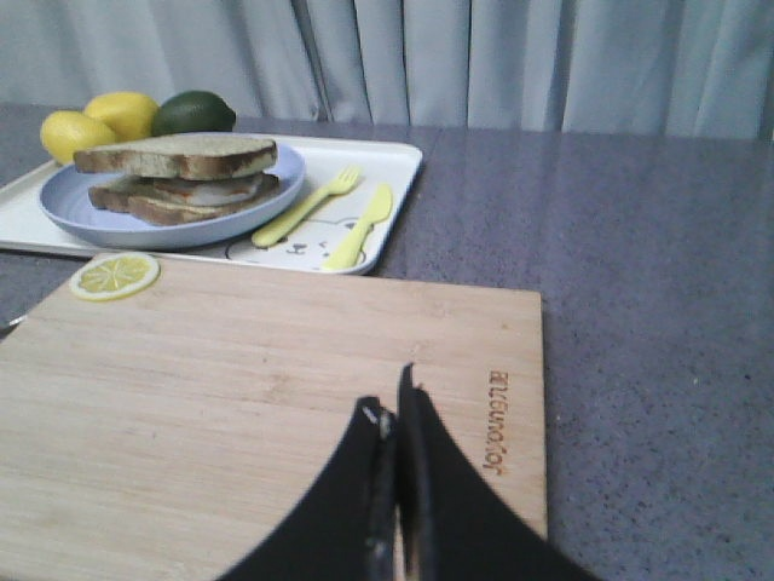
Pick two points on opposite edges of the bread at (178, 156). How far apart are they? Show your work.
True span ≈ 16.5 cm
Edge pixels: (74, 156), (276, 156)
Apparent span = 276 − 74 = 202 px
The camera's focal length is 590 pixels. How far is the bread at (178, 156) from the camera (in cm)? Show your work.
Distance from the camera = focal length × true span ÷ apparent span = 590 × 16.5 ÷ 202 = 48.2 cm
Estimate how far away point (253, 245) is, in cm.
48.4
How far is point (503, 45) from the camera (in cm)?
65.9
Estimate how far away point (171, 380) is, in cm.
33.3
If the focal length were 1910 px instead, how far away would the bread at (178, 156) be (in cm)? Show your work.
Distance from the camera = focal length × true span ÷ apparent span = 1910 × 16.5 ÷ 202 = 156.0 cm
